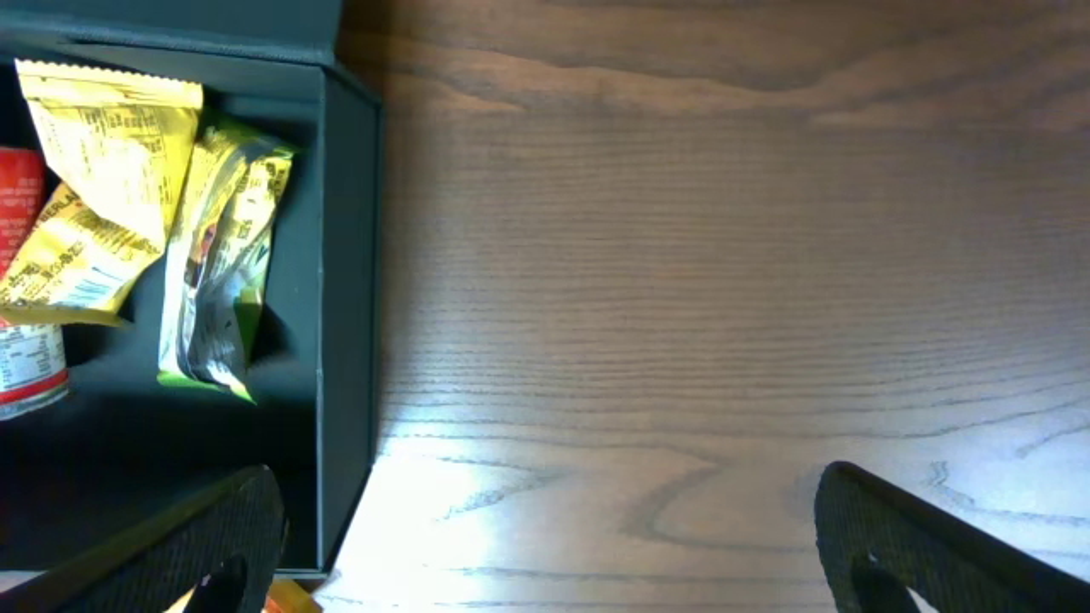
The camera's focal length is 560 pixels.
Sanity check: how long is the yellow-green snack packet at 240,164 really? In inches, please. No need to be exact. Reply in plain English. A ruler laid along the yellow-green snack packet at 240,164 would read about 4 inches.
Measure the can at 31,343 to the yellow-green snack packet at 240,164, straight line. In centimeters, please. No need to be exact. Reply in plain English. The segment joining the can at 31,343 and the yellow-green snack packet at 240,164 has a length of 11 centimeters.
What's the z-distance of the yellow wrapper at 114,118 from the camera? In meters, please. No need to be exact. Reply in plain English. The yellow wrapper at 114,118 sits 0.20 meters from the camera.
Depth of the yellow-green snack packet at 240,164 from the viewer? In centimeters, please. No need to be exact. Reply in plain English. The estimated depth of the yellow-green snack packet at 240,164 from the camera is 22 centimeters.
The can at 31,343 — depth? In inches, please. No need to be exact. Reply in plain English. From where the picture was taken, the can at 31,343 is about 8 inches away.
